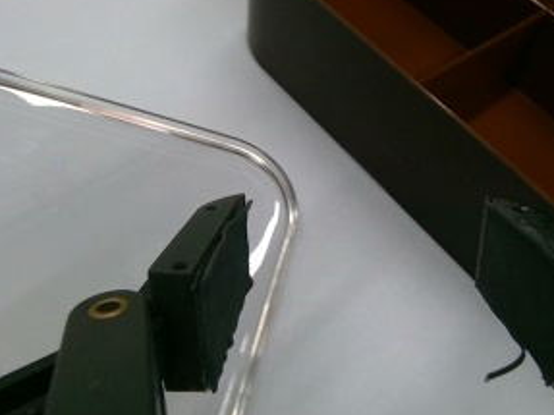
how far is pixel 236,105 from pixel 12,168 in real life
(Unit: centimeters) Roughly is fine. 10 centimeters
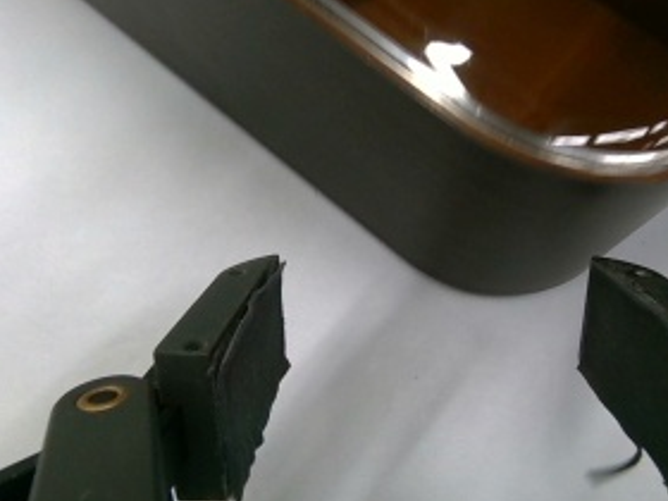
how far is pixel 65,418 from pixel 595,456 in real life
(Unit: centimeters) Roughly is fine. 12 centimeters
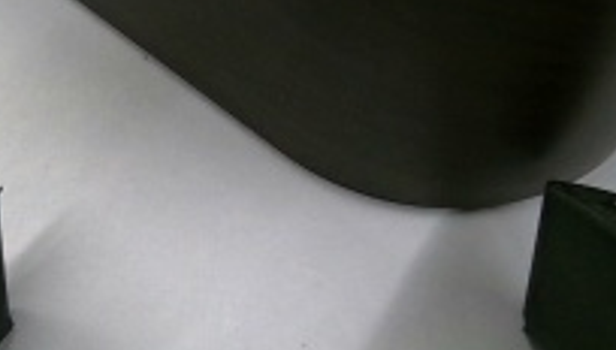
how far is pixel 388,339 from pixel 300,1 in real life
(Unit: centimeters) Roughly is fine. 5 centimeters
